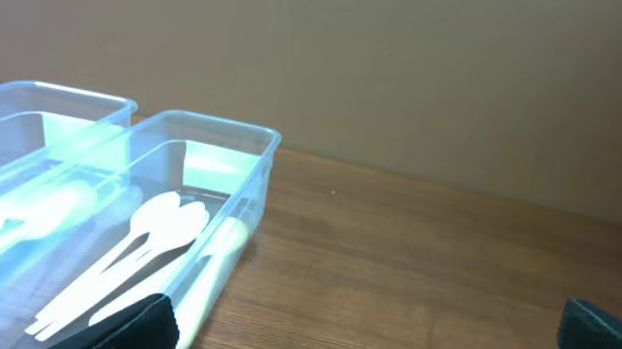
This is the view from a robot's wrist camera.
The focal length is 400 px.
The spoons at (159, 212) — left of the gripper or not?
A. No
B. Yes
B

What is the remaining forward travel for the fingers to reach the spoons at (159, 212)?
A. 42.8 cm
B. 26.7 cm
B

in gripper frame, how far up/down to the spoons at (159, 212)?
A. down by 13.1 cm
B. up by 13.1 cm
A

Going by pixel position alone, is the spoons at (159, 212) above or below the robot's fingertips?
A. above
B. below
A

